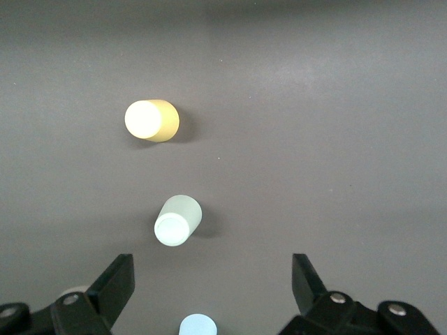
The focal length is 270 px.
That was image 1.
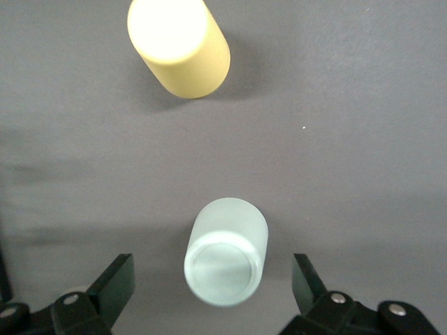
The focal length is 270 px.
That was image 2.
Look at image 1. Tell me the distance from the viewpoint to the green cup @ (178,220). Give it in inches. 16.7
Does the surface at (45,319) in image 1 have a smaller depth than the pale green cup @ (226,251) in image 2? yes
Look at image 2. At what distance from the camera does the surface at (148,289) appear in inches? 11.2
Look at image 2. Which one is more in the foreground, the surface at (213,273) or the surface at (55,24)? surface at (213,273)
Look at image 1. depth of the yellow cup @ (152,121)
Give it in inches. 16.0
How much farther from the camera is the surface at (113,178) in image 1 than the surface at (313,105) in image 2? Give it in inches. 9.7
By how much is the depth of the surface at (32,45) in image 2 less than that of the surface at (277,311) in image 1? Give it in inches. 10.7
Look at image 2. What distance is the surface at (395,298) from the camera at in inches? 10.6
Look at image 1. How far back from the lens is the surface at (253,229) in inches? 20.3
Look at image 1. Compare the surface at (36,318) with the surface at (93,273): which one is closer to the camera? surface at (36,318)
